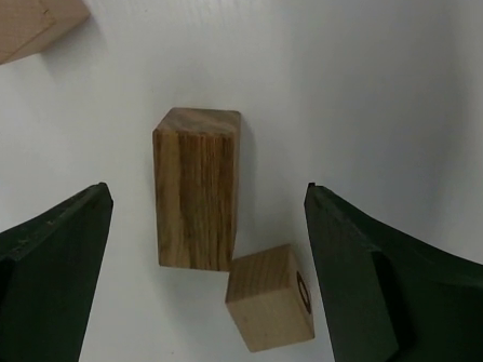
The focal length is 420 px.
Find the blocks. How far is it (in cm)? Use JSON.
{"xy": [14, 1], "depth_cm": 13.9}
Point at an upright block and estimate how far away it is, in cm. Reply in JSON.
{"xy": [197, 187], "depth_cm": 15.6}
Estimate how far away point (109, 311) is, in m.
0.221
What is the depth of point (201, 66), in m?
0.168
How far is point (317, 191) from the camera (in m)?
0.139
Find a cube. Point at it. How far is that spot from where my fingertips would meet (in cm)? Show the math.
Where the fingertips would meet: pixel (206, 196), depth ≈ 14.9 cm
Cube: pixel (270, 297), depth ≈ 16.9 cm
Forward = object depth - fingertip depth = 16.9 - 14.9 = 2.0 cm
Right of the fingertips ≈ 2.5 cm
Down from the fingertips ≈ 4.3 cm
Distance = sqrt(forward^2 + right^2 + down^2) = sqrt(2.0^2 + 2.5^2 + 4.3^2) = 5.4 cm
